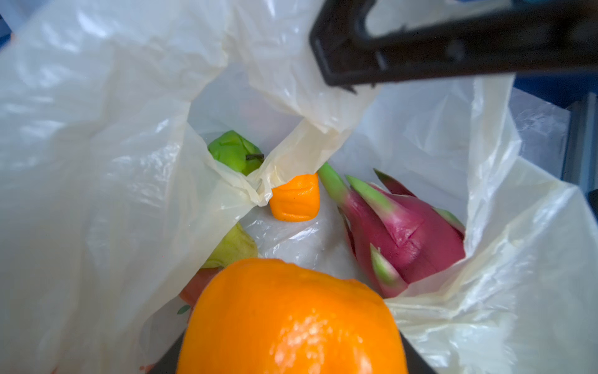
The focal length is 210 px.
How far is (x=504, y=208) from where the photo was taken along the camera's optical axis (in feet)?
0.31

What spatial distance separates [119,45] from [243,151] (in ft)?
0.57

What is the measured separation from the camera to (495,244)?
94mm

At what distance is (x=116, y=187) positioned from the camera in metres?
0.07

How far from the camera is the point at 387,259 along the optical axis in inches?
6.35

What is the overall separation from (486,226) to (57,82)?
0.16m

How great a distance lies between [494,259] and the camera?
96 mm

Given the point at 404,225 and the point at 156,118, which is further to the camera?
the point at 404,225

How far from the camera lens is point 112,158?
6.3cm

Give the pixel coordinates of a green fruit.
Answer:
[234, 154]

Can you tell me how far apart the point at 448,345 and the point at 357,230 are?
0.326 feet

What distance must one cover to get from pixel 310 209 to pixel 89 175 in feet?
0.58

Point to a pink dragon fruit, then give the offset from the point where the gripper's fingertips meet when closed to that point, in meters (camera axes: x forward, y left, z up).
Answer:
(405, 233), offset (0.064, -0.087, 0.016)

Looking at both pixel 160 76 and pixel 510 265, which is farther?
pixel 510 265

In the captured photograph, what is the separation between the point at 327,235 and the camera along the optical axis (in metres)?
0.24

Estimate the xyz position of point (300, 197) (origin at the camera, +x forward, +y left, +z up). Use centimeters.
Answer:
(21.1, -0.8, -1.4)

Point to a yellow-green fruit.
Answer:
(234, 247)

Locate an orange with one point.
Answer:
(291, 320)

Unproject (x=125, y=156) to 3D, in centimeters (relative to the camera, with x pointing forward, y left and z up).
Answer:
(6.5, 5.1, 0.8)

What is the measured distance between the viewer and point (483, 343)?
3.63 inches

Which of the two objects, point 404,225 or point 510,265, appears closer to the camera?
point 510,265
